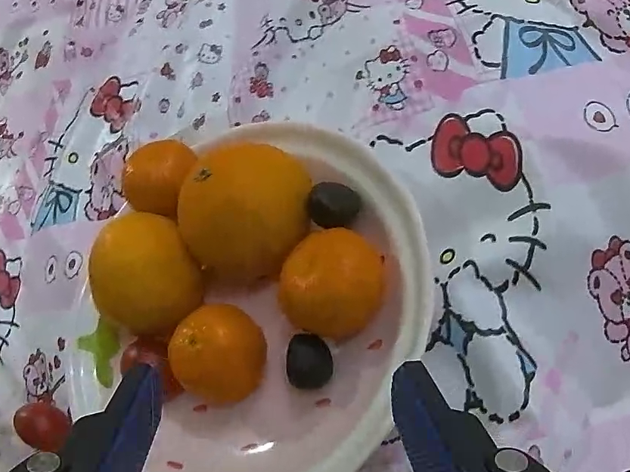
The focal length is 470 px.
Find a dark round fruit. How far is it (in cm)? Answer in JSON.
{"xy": [308, 359], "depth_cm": 18.5}
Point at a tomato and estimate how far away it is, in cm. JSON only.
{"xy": [39, 424], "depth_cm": 23.6}
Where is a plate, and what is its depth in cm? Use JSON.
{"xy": [246, 464], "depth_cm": 18.9}
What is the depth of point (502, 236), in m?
0.17
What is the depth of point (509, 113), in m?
0.18
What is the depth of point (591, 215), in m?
0.15
